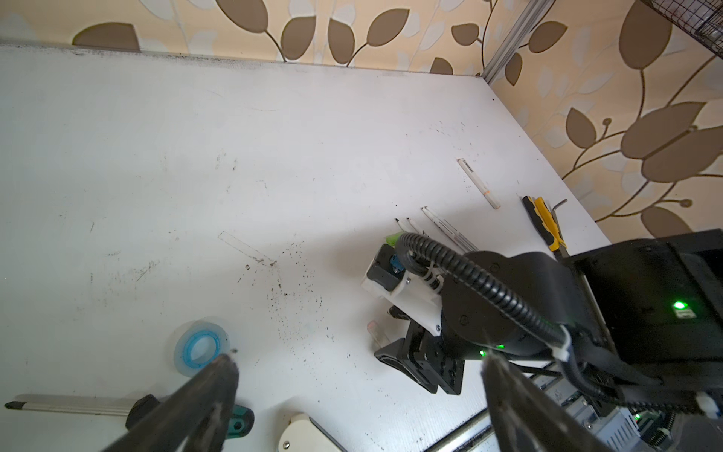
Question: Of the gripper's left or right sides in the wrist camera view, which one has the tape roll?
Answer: Left

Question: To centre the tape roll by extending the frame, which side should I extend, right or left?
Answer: Left

